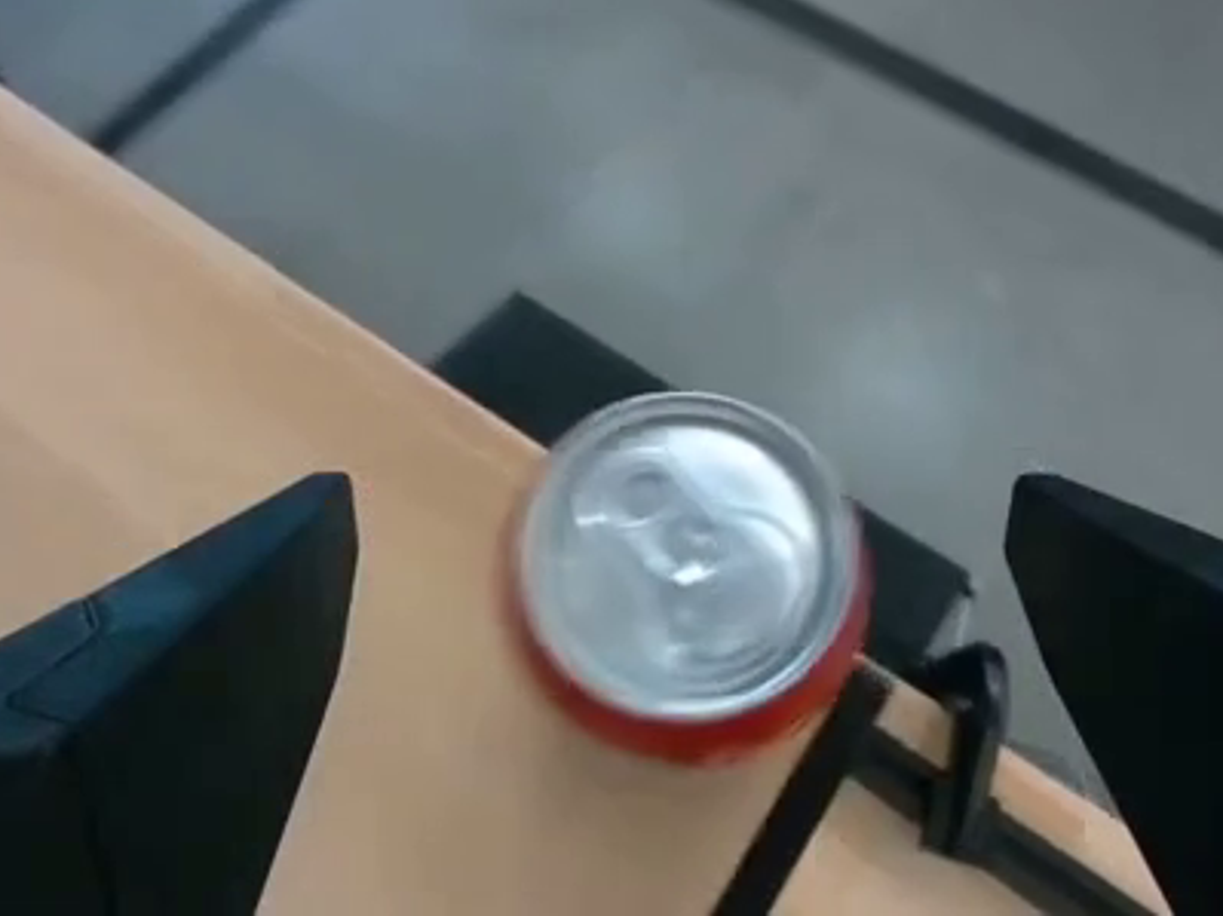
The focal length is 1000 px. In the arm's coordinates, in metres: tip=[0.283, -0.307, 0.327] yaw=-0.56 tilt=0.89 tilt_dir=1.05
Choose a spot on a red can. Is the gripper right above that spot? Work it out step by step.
Red can: at (691, 580)
Going straight down, the gripper lands at: (698, 651)
Error right in the image ~ -0.001 m
Error up in the image ~ 0.011 m
Image right, in the arm's axes = (cos(yaw), sin(yaw)) = (cos(-0.56), sin(-0.56)) = (0.847, -0.531)
Image up, in the arm's axes = (-sin(yaw), cos(yaw)) = (0.531, 0.847)
Move = error right * image right + error up * image up = -0.001 * (0.847, -0.531) + 0.011 * (0.531, 0.847) = (0.005, 0.010) m
Target = tip + move = (0.283, -0.307) + (0.005, 0.010) = (0.288, -0.297) m
Distance to move = sqrt(0.005**2 + 0.010**2) = 0.011 m
Lined up (within 0.02 m)? 0.011 < 0.02, so yes
